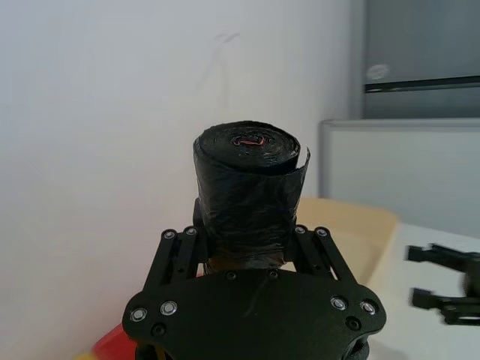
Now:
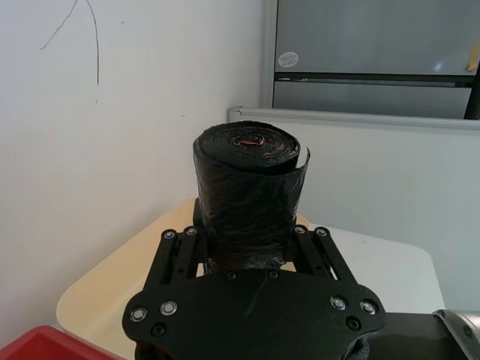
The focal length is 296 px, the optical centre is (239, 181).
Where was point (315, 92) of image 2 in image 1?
[407, 100]
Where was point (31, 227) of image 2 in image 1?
hidden
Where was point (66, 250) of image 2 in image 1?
hidden
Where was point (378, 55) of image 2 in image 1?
out of view
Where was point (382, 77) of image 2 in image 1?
out of view
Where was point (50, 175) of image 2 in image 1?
hidden
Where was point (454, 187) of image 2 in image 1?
out of view
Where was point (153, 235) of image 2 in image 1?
hidden
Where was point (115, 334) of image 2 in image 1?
hidden
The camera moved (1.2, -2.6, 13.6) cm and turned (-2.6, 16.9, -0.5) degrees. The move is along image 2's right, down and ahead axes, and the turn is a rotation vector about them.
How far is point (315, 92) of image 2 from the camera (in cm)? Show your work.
Same point in image 1: (407, 100)
Lens distortion: small
Corrected for the turn = (407, 100) rotated by (2.6, -16.9, 0.5) degrees = (308, 96)
Parallax in x = 308 − 315 = -7 px, too small to triangulate
Depth ≈ 100.2 cm
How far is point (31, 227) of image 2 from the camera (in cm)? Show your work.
Same point in image 1: hidden, so can't triangulate
Depth ≈ 36.0 cm
